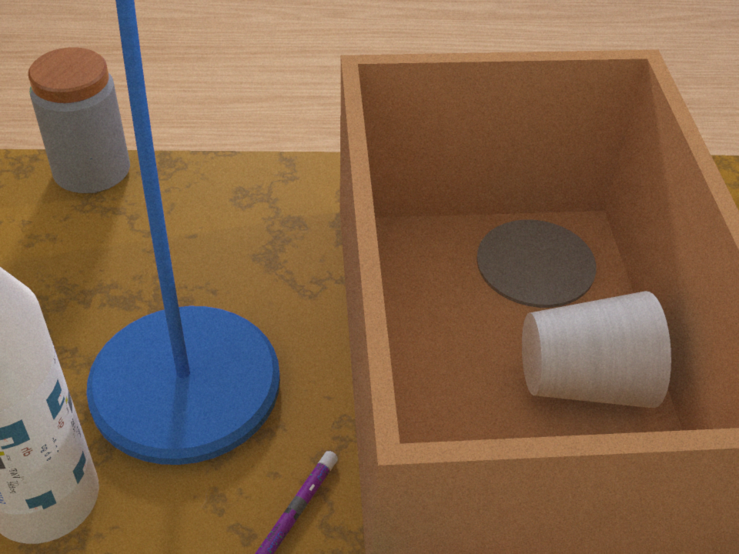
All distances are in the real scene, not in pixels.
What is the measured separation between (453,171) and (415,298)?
0.400 feet

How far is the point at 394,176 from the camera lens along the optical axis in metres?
0.84

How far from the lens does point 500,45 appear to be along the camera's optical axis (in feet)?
7.11

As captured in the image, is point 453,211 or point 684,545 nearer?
point 684,545

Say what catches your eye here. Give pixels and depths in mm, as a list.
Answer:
- jar (79, 119): 822 mm

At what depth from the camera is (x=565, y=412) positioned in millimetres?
729

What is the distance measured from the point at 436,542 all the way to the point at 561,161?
1.313 ft

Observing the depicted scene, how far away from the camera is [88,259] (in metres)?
0.83

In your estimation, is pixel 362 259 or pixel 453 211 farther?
pixel 453 211

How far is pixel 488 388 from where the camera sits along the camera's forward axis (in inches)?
29.21

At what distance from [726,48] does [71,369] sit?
6.170 ft

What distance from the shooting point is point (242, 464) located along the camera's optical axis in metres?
0.69

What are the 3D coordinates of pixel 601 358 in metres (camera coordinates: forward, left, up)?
(0.677, -0.166, -0.058)

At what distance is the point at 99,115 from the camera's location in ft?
2.72

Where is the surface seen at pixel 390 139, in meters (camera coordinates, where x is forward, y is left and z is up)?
(0.808, -0.018, 0.117)

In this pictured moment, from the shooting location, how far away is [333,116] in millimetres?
1969

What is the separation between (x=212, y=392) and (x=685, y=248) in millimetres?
369

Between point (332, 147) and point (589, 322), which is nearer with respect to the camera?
point (589, 322)
